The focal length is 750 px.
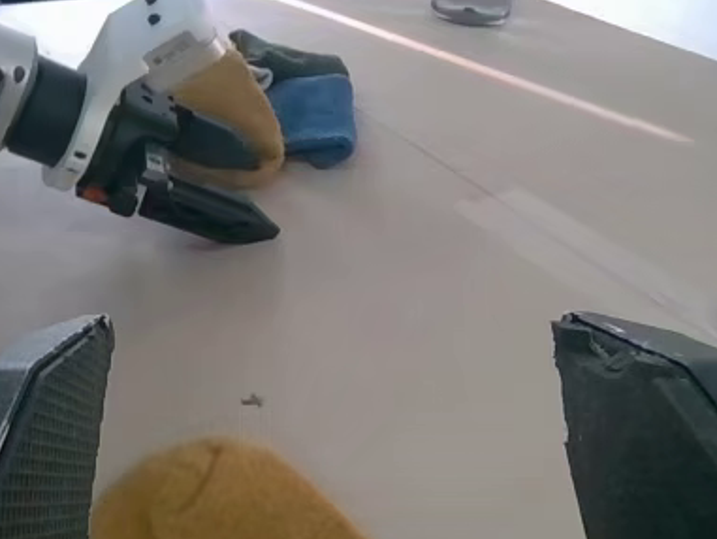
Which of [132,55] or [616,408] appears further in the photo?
[132,55]

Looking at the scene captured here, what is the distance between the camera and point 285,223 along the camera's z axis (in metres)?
0.397

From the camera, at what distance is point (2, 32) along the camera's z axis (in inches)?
11.80

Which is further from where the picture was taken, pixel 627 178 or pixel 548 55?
pixel 548 55

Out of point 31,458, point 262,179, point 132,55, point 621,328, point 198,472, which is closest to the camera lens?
point 31,458

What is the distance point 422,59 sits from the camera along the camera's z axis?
25.97 inches

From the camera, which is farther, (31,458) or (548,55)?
(548,55)

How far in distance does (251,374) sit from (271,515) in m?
0.079

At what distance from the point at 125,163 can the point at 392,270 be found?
0.458 feet

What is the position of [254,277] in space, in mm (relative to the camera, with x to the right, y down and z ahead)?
(-50, 4, 351)

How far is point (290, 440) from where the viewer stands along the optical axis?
10.68 inches

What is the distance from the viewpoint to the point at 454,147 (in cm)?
50.3

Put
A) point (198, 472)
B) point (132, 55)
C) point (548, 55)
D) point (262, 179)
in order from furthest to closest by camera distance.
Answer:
point (548, 55)
point (262, 179)
point (132, 55)
point (198, 472)

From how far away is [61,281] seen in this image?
327 mm

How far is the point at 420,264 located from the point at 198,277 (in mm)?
112

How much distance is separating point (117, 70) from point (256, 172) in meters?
0.124

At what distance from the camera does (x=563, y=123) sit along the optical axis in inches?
22.07

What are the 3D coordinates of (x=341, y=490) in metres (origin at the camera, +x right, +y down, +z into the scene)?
(-0.006, 0.076, 0.256)

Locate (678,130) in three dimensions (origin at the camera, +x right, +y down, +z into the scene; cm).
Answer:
(23.1, -10.1, 56.8)

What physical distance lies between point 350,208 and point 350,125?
0.070m

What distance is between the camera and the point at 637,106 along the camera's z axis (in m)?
0.607

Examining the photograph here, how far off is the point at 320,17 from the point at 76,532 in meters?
0.713

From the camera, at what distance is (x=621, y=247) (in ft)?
1.373
